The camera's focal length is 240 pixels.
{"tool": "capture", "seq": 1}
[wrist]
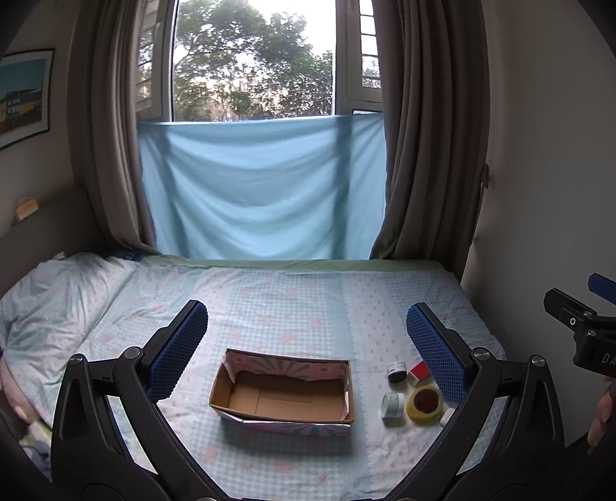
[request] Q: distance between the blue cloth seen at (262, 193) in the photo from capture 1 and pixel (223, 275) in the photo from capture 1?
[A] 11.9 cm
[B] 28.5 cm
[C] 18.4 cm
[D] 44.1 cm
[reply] [D] 44.1 cm
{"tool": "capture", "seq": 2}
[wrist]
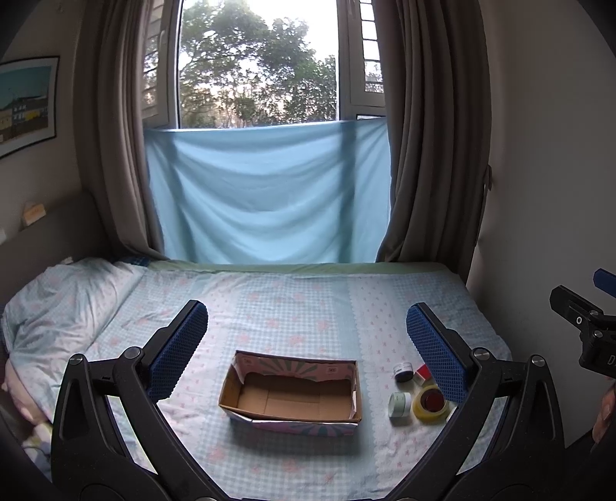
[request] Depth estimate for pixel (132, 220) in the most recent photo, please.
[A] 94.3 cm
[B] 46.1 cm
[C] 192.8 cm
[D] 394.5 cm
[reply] [A] 94.3 cm
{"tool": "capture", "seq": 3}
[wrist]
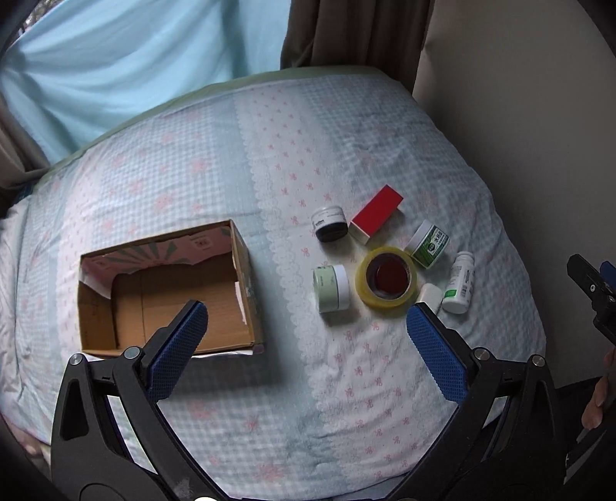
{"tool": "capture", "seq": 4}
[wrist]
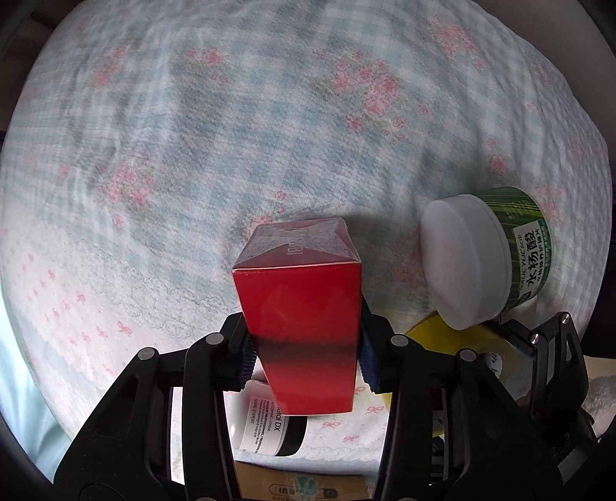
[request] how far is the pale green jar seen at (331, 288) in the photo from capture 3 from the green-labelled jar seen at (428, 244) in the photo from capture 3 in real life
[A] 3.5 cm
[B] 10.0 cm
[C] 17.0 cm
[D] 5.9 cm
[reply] [C] 17.0 cm
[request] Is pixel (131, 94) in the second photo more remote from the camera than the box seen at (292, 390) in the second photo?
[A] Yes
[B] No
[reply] [A] Yes
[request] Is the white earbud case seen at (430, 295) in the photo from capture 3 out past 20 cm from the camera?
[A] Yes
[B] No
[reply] [A] Yes
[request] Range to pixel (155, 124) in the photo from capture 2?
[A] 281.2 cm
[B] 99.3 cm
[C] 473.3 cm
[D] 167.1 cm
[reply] [B] 99.3 cm
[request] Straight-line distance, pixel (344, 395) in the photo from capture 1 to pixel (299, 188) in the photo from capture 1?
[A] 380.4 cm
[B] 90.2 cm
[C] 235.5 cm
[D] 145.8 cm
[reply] [B] 90.2 cm
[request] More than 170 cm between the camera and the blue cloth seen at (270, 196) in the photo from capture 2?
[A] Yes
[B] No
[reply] [B] No
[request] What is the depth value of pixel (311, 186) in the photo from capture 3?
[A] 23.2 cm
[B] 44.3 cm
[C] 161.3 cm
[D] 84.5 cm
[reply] [B] 44.3 cm
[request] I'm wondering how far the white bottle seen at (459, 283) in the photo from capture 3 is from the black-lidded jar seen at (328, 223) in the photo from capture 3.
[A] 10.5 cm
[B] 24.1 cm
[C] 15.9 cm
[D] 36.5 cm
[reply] [B] 24.1 cm
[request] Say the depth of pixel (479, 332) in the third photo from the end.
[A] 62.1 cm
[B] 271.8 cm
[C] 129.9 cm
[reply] [A] 62.1 cm
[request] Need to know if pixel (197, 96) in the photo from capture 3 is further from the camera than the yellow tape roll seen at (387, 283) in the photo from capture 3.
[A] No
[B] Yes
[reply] [B] Yes
